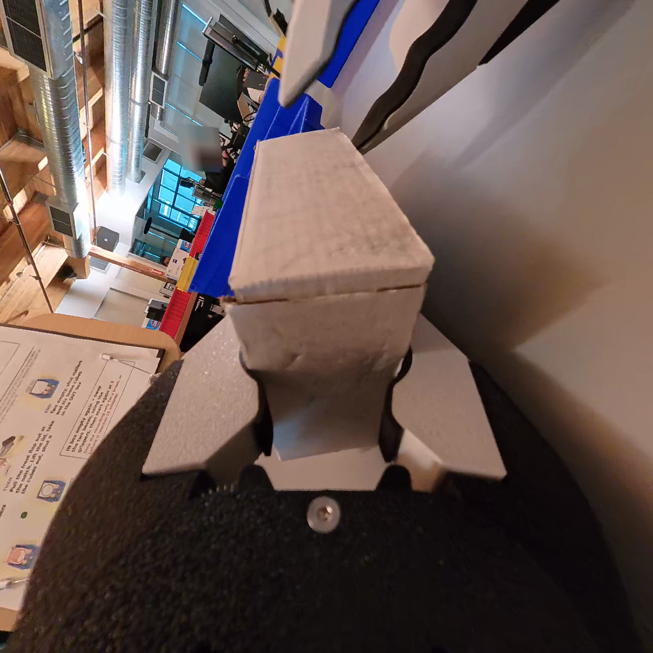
Compare the depth of the point at (384, 294) and the point at (440, 142). Which is farther? Answer in a sentence. Out of the point at (384, 294) and the point at (440, 142), the one further from the camera is the point at (440, 142).
Along the camera's viewing axis, how much farther is the point at (611, 365) than the point at (211, 509) (cm)? Answer in a sentence. Relative to the camera, the point at (611, 365) is deeper than the point at (211, 509) by 3.0 cm.
Distance of the point at (354, 347) from the lens (cm)? Answer in a sentence. The camera's distance to the point at (354, 347) comes out to 8.3 cm.
camera to the point at (87, 42) distance pls
(in cm) Answer in a sentence. In this image, the depth of the point at (87, 42) is roughly 431.7 cm.
